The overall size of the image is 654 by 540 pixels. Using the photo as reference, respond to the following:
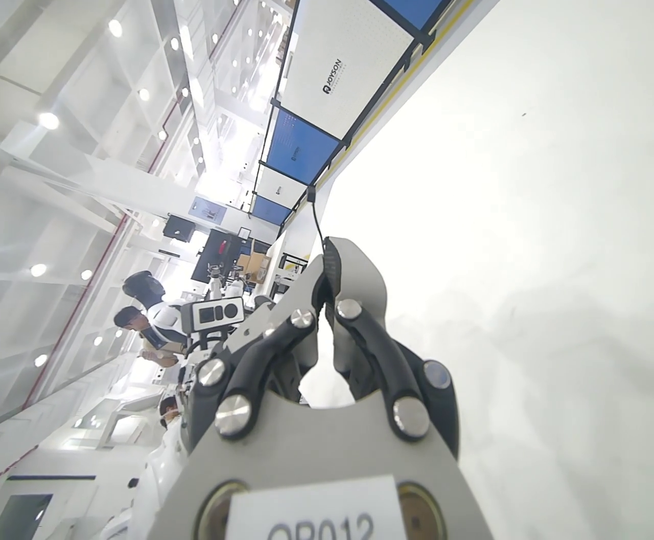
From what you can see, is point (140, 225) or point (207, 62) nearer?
point (207, 62)

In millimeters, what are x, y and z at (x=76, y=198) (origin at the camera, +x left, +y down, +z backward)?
(6266, -1432, -5537)

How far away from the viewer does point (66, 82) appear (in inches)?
167.12

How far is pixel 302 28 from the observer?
6.725ft

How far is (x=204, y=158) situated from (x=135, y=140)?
1.58m

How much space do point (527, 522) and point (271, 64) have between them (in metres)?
8.51

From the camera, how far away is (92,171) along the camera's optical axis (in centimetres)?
463.2

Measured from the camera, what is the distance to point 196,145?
21.763ft

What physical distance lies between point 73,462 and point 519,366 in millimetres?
8947

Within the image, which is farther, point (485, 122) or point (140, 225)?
point (140, 225)

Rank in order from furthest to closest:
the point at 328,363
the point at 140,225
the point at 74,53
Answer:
the point at 140,225 > the point at 74,53 > the point at 328,363

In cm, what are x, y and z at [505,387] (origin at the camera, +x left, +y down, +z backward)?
(-11.9, 9.0, -15.8)

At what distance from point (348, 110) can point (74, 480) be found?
8992 mm

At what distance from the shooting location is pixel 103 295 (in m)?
6.46

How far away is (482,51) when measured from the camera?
299mm

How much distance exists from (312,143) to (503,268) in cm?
357.8

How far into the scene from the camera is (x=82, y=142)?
4.98 metres

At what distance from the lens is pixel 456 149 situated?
28.1 centimetres

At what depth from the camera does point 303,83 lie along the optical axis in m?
2.52

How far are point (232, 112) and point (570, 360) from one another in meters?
7.98

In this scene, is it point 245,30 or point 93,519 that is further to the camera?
point 245,30

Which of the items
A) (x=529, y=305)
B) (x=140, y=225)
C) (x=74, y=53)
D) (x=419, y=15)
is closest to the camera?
(x=529, y=305)

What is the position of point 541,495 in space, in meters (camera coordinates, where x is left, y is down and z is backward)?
(-0.114, 0.131, -0.125)
